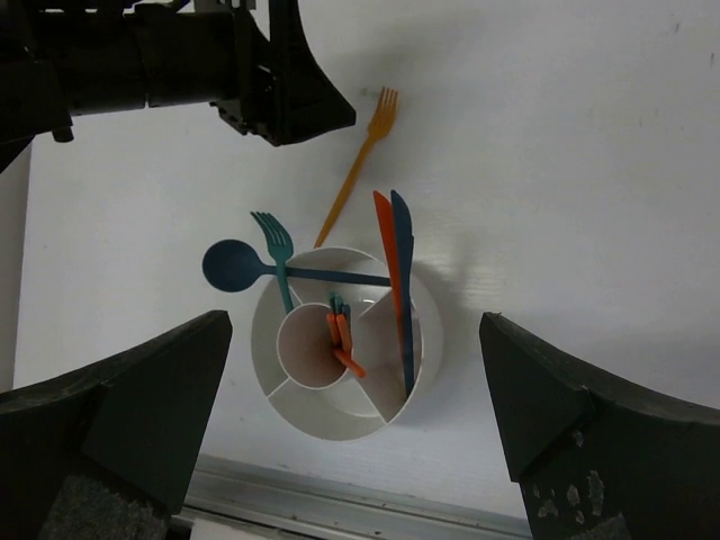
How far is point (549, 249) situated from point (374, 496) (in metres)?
0.278

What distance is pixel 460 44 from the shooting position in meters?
0.411

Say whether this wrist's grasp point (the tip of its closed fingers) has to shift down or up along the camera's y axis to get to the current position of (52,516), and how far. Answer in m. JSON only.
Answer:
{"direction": "down", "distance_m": 0.023}

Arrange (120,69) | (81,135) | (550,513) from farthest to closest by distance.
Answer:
(81,135) → (120,69) → (550,513)

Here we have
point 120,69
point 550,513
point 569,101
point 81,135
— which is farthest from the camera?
point 81,135

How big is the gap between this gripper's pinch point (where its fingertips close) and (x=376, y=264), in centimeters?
19.9

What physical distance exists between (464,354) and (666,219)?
0.629ft

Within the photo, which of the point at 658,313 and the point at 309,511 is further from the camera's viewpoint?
the point at 309,511

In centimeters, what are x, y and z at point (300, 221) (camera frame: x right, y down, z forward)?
(-7.2, -4.8, 46.2)

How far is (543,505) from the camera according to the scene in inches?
3.57

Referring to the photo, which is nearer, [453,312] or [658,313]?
[658,313]

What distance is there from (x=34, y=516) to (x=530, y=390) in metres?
0.096

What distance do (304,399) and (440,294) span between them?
0.151m

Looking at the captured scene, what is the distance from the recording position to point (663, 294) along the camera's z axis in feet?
1.094

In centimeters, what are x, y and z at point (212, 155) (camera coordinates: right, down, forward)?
(-18.5, -13.0, 51.6)

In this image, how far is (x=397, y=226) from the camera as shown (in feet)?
0.930

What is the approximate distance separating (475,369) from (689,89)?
278mm

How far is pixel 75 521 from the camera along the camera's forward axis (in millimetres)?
79

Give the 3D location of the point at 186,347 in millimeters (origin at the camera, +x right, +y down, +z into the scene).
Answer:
(-50, 22, 120)

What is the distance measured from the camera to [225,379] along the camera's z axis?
48.4cm

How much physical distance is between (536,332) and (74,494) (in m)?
0.346

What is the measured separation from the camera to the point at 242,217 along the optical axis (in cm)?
49.1

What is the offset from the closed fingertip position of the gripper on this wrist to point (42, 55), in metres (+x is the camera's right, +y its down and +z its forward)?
(-0.159, -0.125, 0.071)

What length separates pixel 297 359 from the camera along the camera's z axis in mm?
329

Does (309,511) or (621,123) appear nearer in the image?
(621,123)

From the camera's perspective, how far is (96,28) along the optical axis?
243mm

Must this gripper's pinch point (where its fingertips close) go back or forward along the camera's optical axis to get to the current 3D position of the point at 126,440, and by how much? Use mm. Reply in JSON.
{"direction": "back", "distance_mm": 56}
